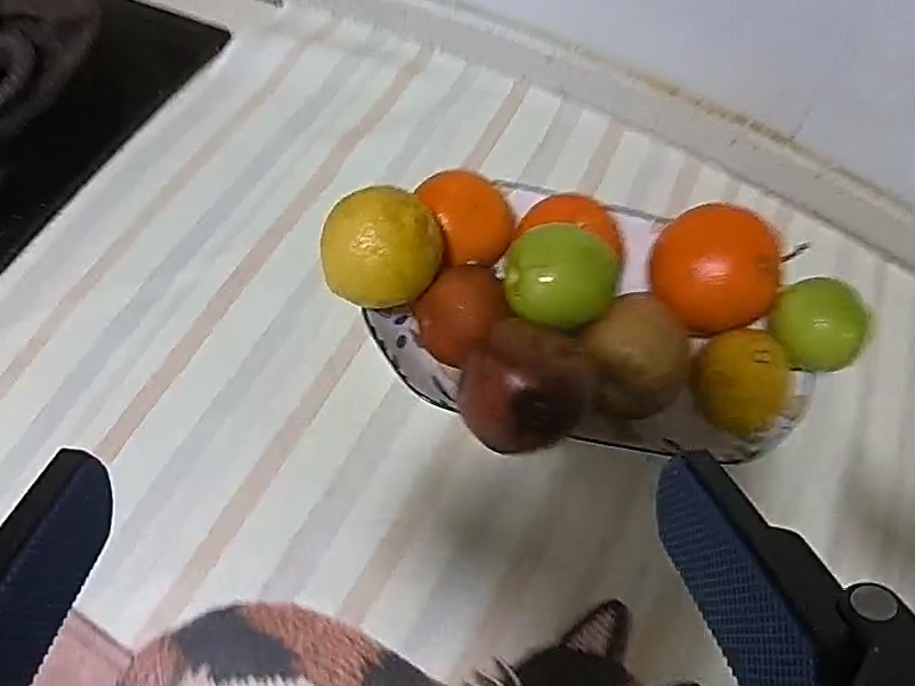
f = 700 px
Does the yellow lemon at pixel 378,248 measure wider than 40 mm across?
Yes
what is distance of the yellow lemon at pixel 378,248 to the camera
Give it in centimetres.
Depth: 34.3 cm.
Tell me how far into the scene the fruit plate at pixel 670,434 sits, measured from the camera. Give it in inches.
That's 14.1 in.
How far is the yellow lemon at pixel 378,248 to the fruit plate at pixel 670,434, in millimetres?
Estimated: 193 mm.
